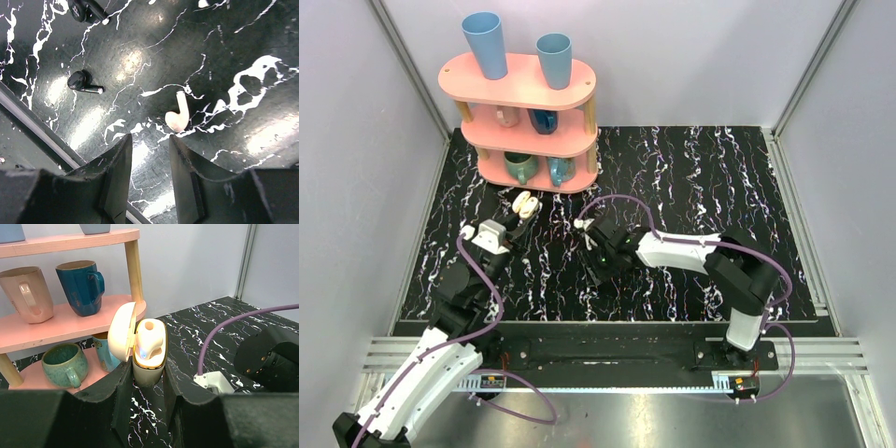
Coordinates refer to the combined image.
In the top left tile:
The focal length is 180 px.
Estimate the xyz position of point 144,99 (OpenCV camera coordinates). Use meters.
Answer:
(-0.006, -0.012, 0.156)

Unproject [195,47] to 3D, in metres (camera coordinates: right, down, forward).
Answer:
(0.031, -0.046, 0.127)

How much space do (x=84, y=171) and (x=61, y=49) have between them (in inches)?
5.32

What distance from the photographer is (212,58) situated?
126mm

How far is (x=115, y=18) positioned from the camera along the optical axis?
138 mm

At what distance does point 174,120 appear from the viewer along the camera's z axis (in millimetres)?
151

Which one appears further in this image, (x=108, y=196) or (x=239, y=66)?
(x=239, y=66)

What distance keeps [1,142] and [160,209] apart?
23.9cm

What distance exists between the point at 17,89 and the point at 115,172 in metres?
0.193

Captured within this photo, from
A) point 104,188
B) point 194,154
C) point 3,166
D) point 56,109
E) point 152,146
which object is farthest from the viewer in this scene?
point 3,166

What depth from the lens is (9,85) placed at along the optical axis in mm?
210

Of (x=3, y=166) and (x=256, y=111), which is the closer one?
(x=256, y=111)

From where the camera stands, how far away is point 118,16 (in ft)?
0.449

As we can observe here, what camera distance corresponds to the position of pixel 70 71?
0.172 meters

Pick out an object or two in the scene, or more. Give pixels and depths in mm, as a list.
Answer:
- loose earbud [179, 115]: 148 mm
- marbled table [234, 47]: 119 mm

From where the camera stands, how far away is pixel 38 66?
0.184 m

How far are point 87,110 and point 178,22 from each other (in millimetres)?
118

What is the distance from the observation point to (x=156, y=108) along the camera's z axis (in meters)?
0.156
